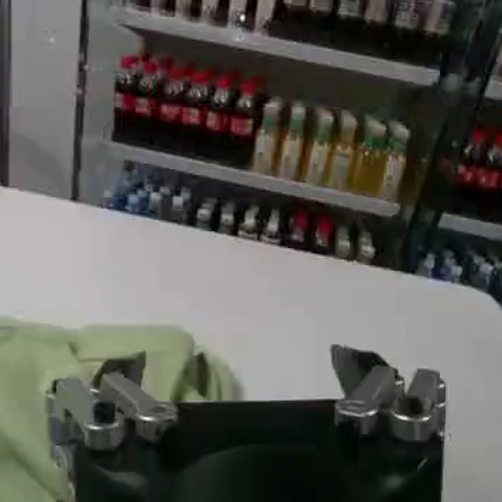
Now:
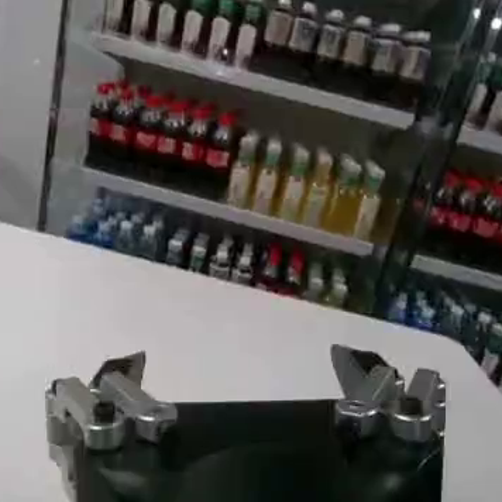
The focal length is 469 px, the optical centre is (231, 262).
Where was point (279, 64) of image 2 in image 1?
[300, 26]
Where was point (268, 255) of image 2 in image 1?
[295, 221]
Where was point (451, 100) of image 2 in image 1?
[477, 54]
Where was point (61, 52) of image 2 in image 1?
[84, 29]
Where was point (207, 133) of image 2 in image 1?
[231, 101]
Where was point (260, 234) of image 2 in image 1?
[287, 200]
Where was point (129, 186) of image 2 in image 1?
[155, 159]
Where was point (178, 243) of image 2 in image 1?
[206, 212]
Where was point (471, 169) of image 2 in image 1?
[501, 124]
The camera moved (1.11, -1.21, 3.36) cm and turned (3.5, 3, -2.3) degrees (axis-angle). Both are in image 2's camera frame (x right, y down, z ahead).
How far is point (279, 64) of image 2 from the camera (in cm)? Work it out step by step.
In image 1: (300, 26)
Lens distortion: small
Without the rotation = (300, 26) rotated by (-3.5, -3, 2.3) degrees = (282, 65)
Disparity in x = 282 - 279 = 3 px, too small to triangulate
Depth by eye ~ 126.5 cm
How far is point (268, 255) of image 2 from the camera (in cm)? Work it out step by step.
In image 1: (295, 221)
Lens distortion: small
Without the rotation = (295, 221) rotated by (-3.5, -3, 2.3) degrees = (271, 252)
Disparity in x = 271 - 268 = 3 px, too small to triangulate
Depth by eye ~ 141.1 cm
